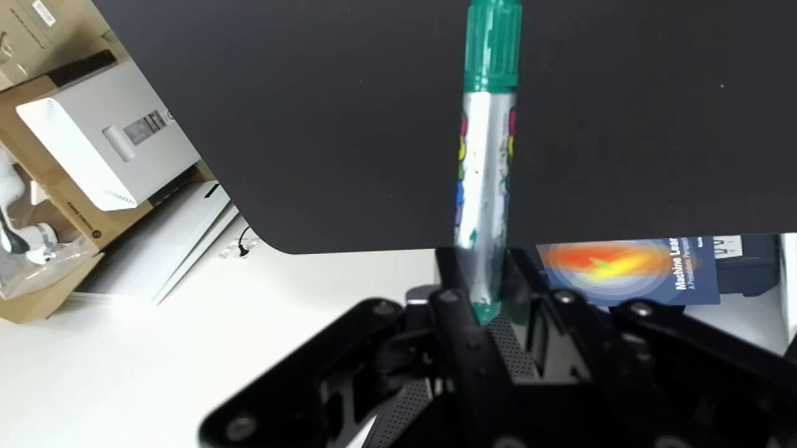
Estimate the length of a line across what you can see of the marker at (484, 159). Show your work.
Actual size ≈ 1.8 cm
Edges: (459, 158), (510, 162)
Size in pixels = √((510 − 459)² + (162 − 158)²) = 51 px
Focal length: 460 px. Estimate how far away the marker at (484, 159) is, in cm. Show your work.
Depth = focal length × actual size ÷ size in pixels = 460 × 1.8 ÷ 51 = 16.2 cm
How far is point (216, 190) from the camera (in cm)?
183.8
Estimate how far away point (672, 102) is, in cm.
32.0
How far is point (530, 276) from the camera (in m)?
0.143
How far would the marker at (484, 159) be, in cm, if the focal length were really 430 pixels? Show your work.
Depth = focal length × actual size ÷ size in pixels = 430 × 1.8 ÷ 51 = 15.2 cm
